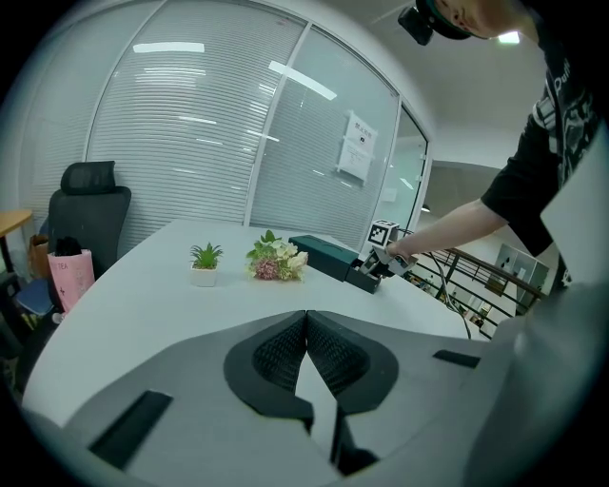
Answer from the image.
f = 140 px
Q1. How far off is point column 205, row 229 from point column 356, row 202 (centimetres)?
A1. 111.4 cm

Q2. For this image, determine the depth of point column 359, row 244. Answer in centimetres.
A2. 138.5 cm

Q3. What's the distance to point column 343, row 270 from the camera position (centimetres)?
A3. 44.2 cm

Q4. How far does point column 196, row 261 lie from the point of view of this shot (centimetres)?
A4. 26.4 cm

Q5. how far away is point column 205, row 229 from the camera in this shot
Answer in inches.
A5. 23.4 in

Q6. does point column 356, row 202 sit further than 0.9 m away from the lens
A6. yep

